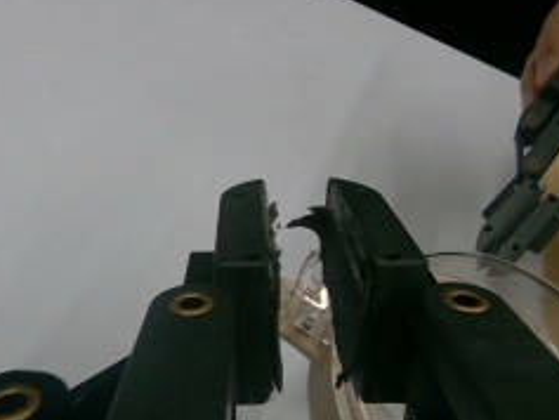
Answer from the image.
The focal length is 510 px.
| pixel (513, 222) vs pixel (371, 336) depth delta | 15 cm |
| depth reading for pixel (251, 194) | 10 cm |
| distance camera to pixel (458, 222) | 33 cm |
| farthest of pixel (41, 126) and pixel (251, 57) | Pixel (251, 57) |
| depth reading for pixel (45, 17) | 34 cm |
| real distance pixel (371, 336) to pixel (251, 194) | 4 cm |
